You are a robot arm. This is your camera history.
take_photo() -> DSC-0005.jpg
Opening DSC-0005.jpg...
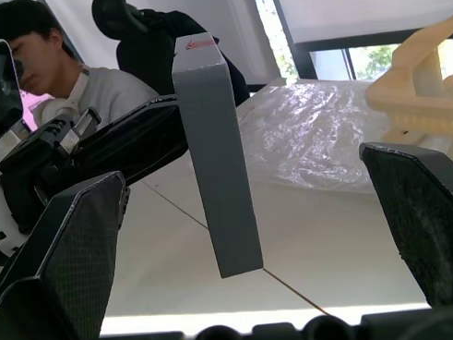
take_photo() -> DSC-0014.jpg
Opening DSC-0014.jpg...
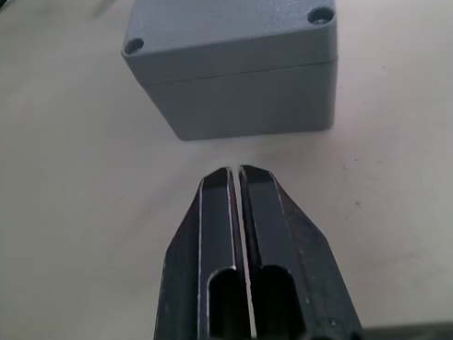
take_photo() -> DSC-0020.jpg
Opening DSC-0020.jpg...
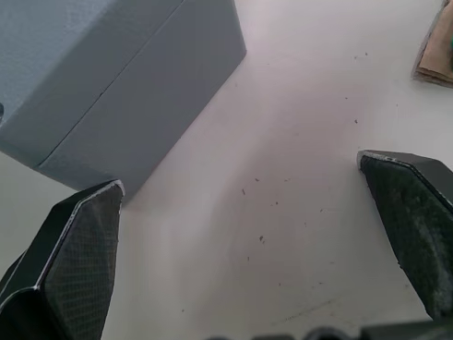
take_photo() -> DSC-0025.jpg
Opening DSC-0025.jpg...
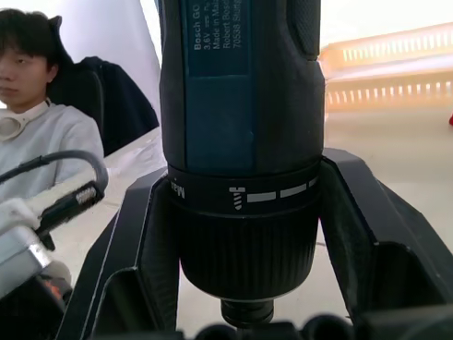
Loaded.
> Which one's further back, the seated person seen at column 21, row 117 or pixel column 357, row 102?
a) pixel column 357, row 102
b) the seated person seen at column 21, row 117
b)
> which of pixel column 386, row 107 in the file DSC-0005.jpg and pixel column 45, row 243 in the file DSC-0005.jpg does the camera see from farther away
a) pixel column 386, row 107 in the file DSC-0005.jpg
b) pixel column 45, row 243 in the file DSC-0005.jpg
a)
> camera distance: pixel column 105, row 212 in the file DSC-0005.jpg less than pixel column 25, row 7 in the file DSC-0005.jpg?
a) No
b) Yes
b)
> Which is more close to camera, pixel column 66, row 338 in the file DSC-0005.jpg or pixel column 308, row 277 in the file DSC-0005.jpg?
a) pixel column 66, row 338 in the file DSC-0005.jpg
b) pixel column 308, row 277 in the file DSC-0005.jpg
a)
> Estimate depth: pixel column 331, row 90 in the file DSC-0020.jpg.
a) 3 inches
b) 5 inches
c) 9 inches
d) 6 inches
b)
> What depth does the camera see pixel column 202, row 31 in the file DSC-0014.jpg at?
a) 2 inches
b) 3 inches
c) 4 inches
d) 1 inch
c)
